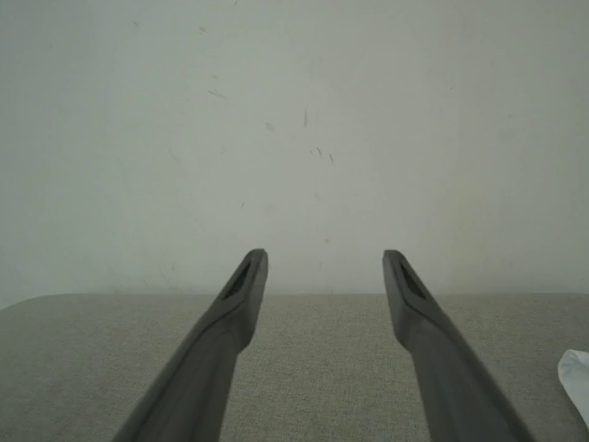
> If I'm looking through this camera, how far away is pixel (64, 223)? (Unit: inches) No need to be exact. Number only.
29
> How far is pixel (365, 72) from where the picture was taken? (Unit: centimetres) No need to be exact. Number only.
44
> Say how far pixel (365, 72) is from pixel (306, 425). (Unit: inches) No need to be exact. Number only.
17
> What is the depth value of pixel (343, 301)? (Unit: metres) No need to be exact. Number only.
0.44
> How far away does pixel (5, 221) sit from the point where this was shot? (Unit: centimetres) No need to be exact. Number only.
80
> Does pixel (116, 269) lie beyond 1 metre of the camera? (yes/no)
no
